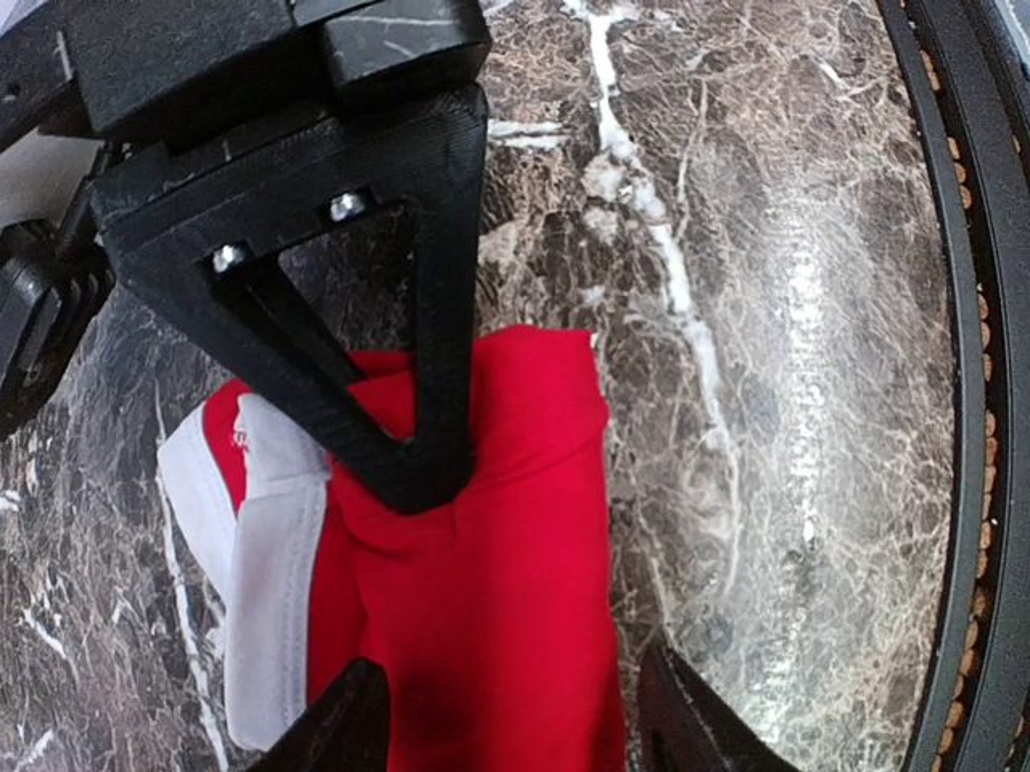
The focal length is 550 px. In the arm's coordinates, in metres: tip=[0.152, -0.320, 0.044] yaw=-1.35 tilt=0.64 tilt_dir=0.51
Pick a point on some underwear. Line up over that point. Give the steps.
Underwear: at (483, 611)
Where the gripper would land: (514, 680)
Error right in the image: about -0.005 m
Error up in the image: about 0.013 m
Image right, in the arm's axes = (cos(yaw), sin(yaw)) = (cos(-1.35), sin(-1.35)) = (0.219, -0.976)
Image up, in the arm's axes = (-sin(yaw), cos(yaw)) = (0.976, 0.219)
Move = error right * image right + error up * image up = -0.005 * (0.219, -0.976) + 0.013 * (0.976, 0.219) = (0.012, 0.008) m
Target = tip + move = (0.152, -0.320) + (0.012, 0.008) = (0.164, -0.312) m
Distance to move = sqrt(0.012^2 + 0.008^2) = 0.014 m
Lined up to begin with (within 0.02 m)? 0.014 < 0.02, so yes
